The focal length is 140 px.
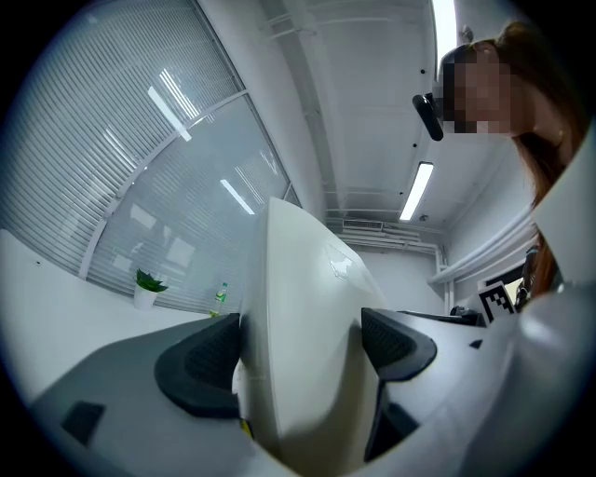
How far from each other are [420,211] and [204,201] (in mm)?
3553

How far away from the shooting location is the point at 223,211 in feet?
2.891

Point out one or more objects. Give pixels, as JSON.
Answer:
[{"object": "board", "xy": [307, 336]}]

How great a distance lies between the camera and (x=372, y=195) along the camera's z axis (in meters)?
2.668

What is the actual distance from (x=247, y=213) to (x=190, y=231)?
1.604 feet

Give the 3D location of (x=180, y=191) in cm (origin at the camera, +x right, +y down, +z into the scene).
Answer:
(-63.1, -26.1, 59.4)

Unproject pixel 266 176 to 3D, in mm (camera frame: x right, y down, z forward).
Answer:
(-312, -617, 1268)

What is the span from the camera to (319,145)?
2175mm

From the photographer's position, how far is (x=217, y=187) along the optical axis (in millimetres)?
810

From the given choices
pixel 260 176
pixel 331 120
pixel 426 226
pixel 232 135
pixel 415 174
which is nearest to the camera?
pixel 232 135

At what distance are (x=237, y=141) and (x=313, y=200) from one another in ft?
5.867

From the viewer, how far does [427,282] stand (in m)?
2.523

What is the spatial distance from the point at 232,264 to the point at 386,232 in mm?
3156

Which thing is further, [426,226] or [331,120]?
[426,226]

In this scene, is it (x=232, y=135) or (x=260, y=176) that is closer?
(x=232, y=135)

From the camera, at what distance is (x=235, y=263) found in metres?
1.028

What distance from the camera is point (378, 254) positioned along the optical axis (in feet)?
10.703

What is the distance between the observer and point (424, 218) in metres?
2.179
